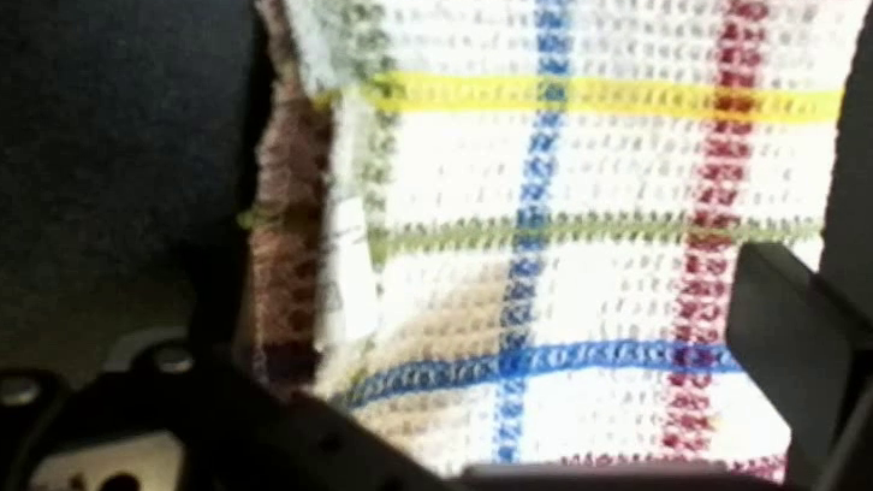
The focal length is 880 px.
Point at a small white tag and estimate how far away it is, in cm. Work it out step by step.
Location: (346, 274)
Endpoints: (347, 341), (352, 196)
Apparent size = sqrt((352 - 347)^2 + (341 - 196)^2) = 145 px
True size: about 2.7 cm
Distance = focal length * true size / apparent size = 880 * 2.7 / 145 = 16.4 cm
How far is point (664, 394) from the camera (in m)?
0.20
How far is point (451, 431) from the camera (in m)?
0.18
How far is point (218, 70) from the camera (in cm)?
15.7
